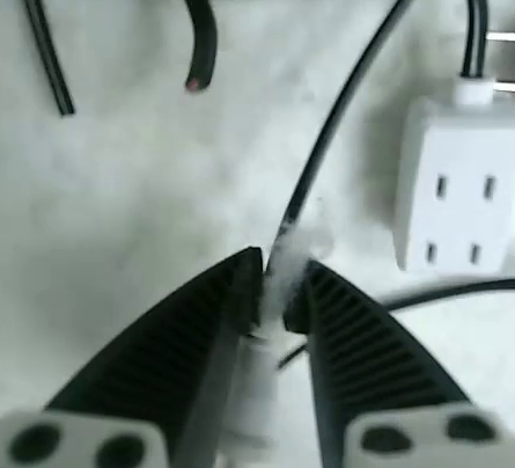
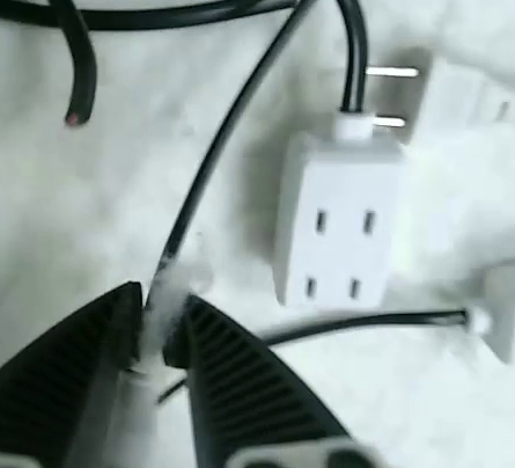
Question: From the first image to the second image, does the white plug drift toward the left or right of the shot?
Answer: left

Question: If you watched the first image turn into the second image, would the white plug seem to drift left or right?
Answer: left

